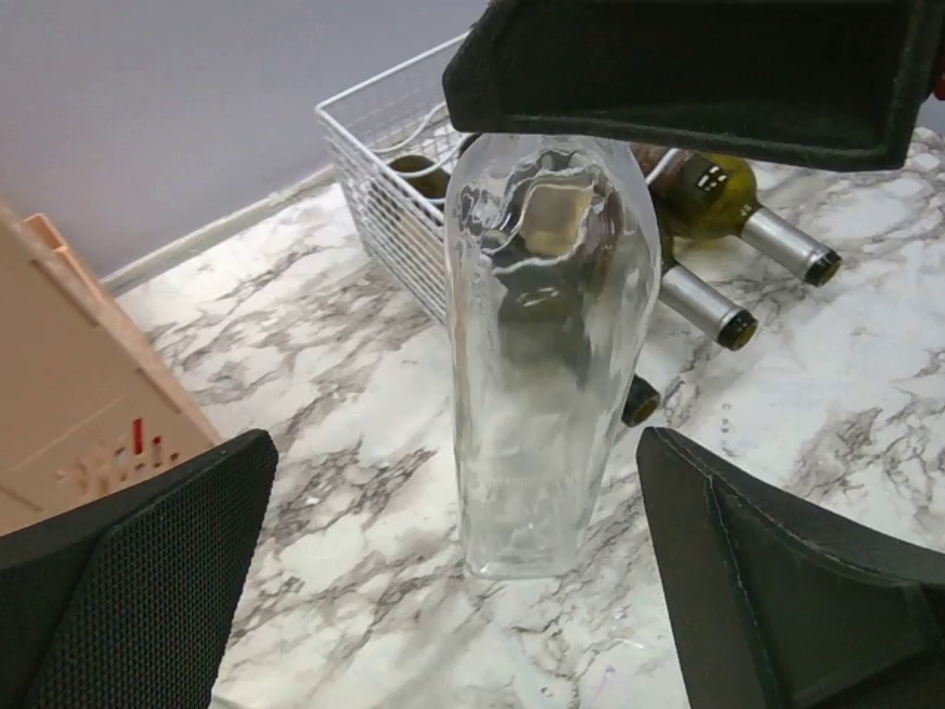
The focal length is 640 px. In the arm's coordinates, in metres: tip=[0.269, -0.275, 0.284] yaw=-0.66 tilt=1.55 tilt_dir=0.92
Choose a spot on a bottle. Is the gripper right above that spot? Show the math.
Bottle: at (708, 206)
Spot straight below the gripper: (521, 692)
Gap right in the picture ≈ 0.162 m
Gap up in the picture ≈ 0.323 m
Picture right, in the arm's axes = (cos(yaw), sin(yaw)) = (cos(-0.66), sin(-0.66)) = (0.790, -0.613)
Picture up, in the arm's axes = (-sin(yaw), cos(yaw)) = (0.613, 0.790)
Move = gap right × picture right + gap up × picture up = 0.162 × (0.790, -0.613) + 0.323 × (0.613, 0.790) = (0.326, 0.156) m
Goal = tip + move = (0.269, -0.275) + (0.326, 0.156) = (0.595, -0.119) m
Length of the move = √(0.326² + 0.156²) = 0.361 m
Lined up (within 0.02 m)? 0.361 ≥ 0.02, so no
